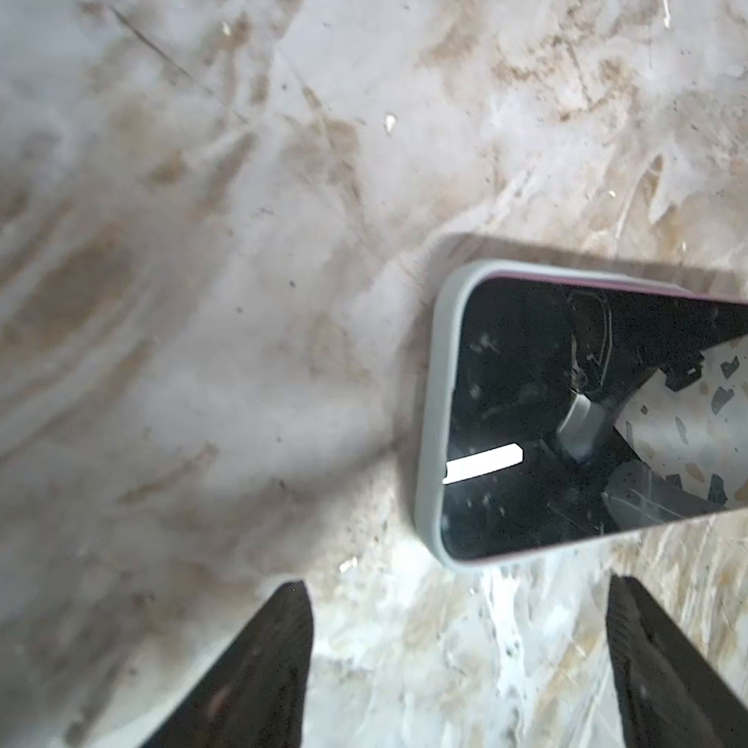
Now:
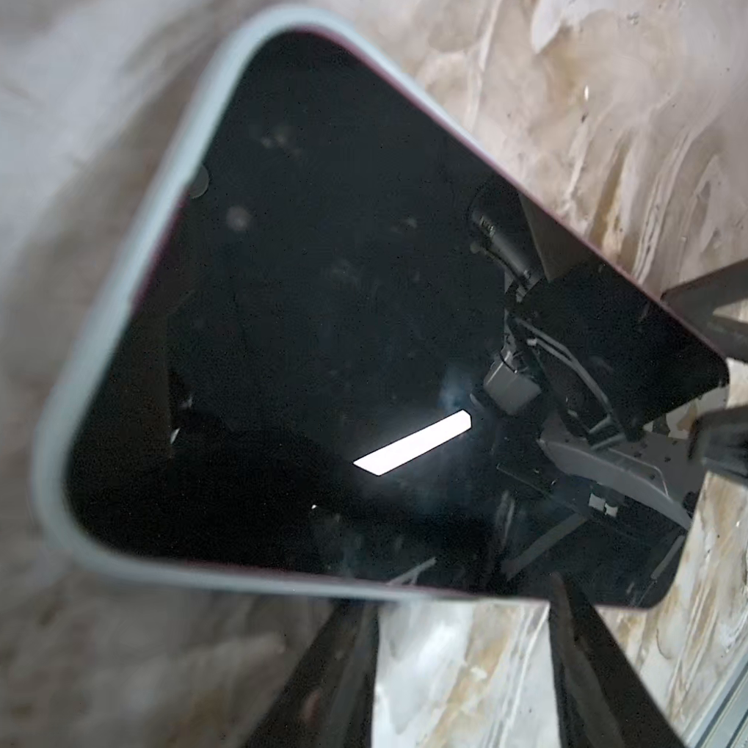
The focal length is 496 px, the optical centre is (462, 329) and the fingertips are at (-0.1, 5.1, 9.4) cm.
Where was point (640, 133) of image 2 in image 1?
[722, 270]
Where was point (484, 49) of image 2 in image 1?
[619, 226]
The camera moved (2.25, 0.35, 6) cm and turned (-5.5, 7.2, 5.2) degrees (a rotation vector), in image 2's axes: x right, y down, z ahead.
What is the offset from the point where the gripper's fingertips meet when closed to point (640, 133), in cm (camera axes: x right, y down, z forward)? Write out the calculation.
Same point in image 1: (722, 270)
Lens distortion: small, but non-square pixels can throw off triangulation
Depth ≈ 13.9 cm
Right of the camera ≈ 5.0 cm
Down from the camera ≈ -5.2 cm
Offset = (right, down, depth) − fingertips = (5.0, -5.2, 13.9) − (-0.1, 5.1, 9.4) = (5.1, -10.3, 4.5) cm
Between the fingers? no
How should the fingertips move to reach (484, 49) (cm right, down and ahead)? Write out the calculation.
Same point in image 1: (619, 226)
Lens distortion: small
With the camera's turn undone = (619, 226) rotated by (5.5, -7.2, -5.2) degrees = (544, 168)
Disparity in y = 168 − 49 = 119 px
Pixels from centre = 168 − 329 = -161 px
Depth = (focal length × move down − pixels from centre × move ahead) / disparity = (496 × 0.35 − (-161) × 6) / 119 = (173.6 − (-966)) / 119 = 1139.6 / 119 = 9.6 cm
Right of the camera ≈ 0.4 cm
Down from the camera ≈ -5.1 cm
Offset = (right, down, depth) − fingertips = (0.4, -5.1, 9.6) − (-0.1, 5.1, 9.4) = (0.5, -10.2, 0.2) cm
Between the fingers? no
